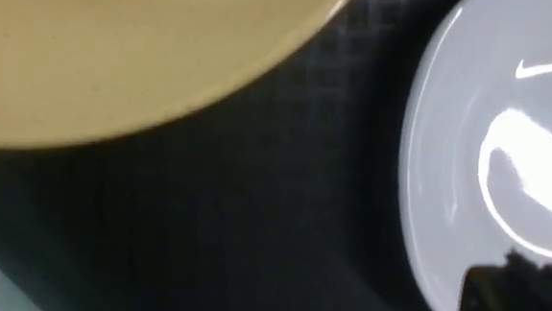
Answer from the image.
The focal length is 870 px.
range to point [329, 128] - 305 millimeters
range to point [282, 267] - 309 millimeters
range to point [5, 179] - 296 millimeters
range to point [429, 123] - 286 millimeters
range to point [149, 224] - 303 millimeters
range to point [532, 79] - 303 millimeters
